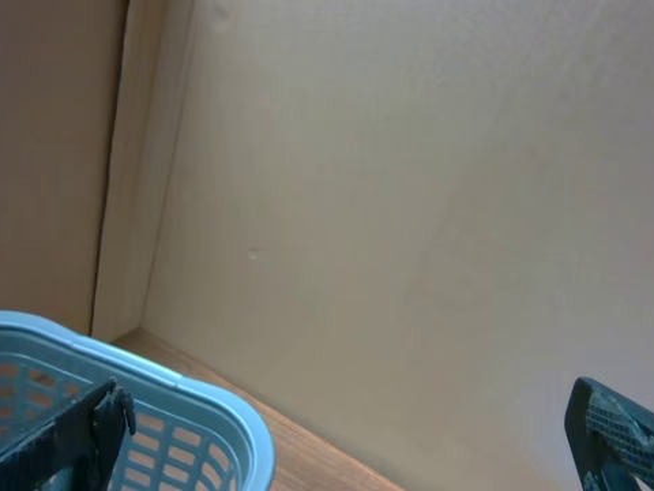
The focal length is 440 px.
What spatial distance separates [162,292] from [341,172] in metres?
0.418

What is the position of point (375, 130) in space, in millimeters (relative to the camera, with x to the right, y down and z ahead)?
(63, -150, 573)

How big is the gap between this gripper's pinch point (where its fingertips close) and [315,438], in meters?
0.715

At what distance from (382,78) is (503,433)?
0.516 metres

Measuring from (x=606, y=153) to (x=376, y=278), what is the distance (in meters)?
0.324

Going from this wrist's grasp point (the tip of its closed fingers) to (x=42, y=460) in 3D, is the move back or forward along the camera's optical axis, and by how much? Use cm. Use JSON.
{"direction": "back", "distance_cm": 2.2}

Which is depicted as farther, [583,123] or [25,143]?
[25,143]

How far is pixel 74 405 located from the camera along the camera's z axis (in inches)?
3.22

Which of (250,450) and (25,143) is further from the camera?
(25,143)

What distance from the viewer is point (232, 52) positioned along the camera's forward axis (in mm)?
626

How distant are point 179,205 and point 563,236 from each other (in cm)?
57.5

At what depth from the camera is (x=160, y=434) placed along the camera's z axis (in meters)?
0.398

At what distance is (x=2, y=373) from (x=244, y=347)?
40.6cm

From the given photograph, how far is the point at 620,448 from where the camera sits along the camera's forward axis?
2.93 inches

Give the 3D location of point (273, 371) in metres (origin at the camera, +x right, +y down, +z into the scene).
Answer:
(-0.091, 0.216, 0.762)

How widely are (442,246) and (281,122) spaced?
28.1 centimetres

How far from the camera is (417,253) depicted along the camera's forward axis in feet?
1.958

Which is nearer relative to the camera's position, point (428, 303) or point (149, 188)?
point (428, 303)

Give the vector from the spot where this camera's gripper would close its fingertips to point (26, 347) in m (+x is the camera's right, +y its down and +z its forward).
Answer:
(-0.265, 0.054, 0.298)

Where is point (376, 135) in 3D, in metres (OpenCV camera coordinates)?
(0.065, -0.143, 0.574)

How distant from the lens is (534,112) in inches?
19.27

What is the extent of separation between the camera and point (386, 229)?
0.606 metres

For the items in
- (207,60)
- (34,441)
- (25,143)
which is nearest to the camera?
(34,441)

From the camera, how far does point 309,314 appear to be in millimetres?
699

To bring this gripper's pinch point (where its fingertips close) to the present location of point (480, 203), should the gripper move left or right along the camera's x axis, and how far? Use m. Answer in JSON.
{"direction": "right", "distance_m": 0.188}

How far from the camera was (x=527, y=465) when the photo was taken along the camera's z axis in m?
0.618

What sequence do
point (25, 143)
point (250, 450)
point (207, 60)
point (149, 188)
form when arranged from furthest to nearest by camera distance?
point (149, 188), point (207, 60), point (25, 143), point (250, 450)
